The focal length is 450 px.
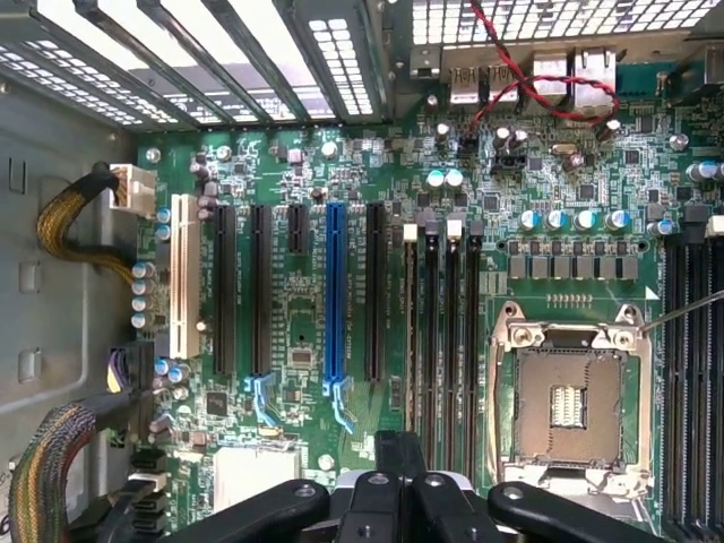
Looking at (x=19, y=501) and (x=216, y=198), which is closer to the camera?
(x=19, y=501)

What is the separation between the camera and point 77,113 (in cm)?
21.6

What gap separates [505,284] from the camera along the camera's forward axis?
0.734ft

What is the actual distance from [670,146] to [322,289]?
0.18 m

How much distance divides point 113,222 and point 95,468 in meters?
0.13

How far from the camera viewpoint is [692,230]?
7.63 inches

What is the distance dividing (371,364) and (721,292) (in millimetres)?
148

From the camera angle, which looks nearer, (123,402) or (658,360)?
(123,402)

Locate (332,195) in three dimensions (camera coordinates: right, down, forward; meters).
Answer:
(-0.015, -0.043, 0.236)

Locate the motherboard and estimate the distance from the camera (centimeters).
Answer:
(295, 328), 23.8 centimeters

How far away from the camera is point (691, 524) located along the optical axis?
0.683 ft

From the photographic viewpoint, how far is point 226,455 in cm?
23.6

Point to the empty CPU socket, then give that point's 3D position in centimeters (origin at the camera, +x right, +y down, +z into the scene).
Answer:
(566, 401), at (10.2, 6.2, 21.9)

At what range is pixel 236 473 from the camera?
0.769ft

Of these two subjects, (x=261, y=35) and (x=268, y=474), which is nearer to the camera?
(x=261, y=35)

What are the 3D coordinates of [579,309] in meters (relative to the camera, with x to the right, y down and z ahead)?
(0.108, 0.016, 0.219)

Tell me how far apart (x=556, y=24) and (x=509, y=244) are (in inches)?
3.83

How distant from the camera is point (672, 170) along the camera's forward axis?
21.3 centimetres

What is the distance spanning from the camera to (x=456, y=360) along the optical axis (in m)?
0.23
